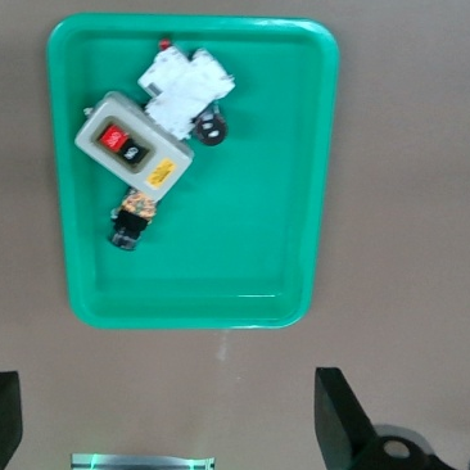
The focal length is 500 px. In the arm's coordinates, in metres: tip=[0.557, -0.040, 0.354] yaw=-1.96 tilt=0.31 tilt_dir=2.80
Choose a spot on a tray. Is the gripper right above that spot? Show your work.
Tray: at (225, 256)
Where the gripper would land: (184, 123)
Error right in the picture ~ 0.040 m
Error up in the picture ~ -0.162 m
Picture right, in the arm's axes = (cos(yaw), sin(yaw)) = (cos(-1.96), sin(-1.96)) = (-0.379, -0.925)
Picture up, in the arm's axes = (-sin(yaw), cos(yaw)) = (0.925, -0.379)
Move = error right * picture right + error up * picture up = 0.040 * (-0.379, -0.925) + (-0.162) * (0.925, -0.379) = (-0.165, 0.024) m
Target = tip + move = (0.557, -0.040) + (-0.165, 0.024) = (0.392, -0.016) m
Distance to move = sqrt((-0.165)**2 + 0.024**2) = 0.167 m
Lined up (within 0.02 m)? 0.167 >= 0.02, so no
